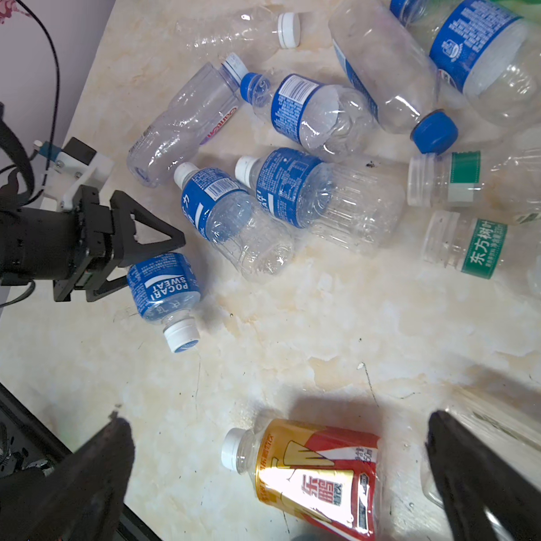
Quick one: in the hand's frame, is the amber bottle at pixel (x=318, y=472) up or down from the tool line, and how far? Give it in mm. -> 139 down
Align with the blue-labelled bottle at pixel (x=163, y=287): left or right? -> left
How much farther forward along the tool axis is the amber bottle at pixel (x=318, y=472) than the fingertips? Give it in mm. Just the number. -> 67
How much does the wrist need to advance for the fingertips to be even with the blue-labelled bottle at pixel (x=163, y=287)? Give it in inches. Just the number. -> 7.3
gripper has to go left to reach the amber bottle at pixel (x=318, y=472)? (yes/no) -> No.
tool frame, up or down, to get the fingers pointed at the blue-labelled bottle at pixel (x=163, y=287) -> down
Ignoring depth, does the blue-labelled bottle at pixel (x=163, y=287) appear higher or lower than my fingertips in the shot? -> Higher.
